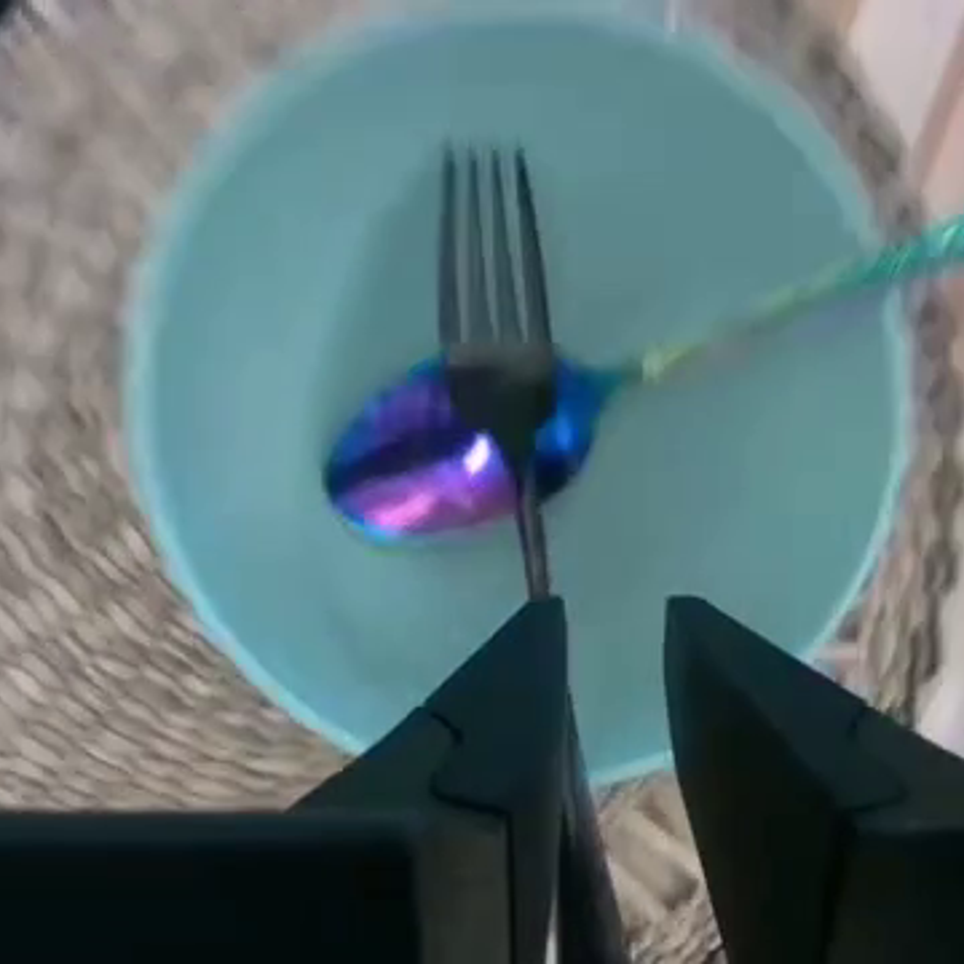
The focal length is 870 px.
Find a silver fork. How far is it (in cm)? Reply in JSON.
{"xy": [496, 333], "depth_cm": 20.1}
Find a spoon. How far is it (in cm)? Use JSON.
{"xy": [419, 480], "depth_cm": 20.9}
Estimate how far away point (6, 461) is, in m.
0.216
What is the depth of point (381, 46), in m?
0.156
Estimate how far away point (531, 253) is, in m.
0.205
